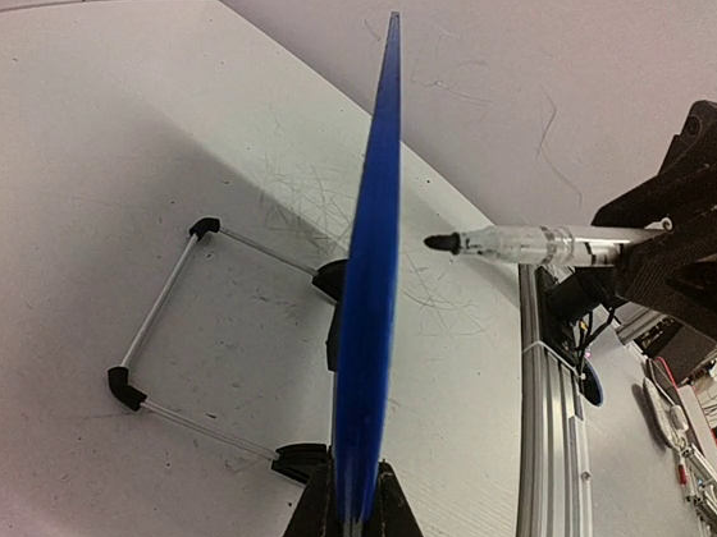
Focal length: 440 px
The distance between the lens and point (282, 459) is 234 mm.
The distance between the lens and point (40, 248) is 216 mm.
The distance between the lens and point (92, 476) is 166 mm.
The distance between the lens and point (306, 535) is 65 mm.
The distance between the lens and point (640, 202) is 101 mm.
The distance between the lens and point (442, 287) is 476 mm.
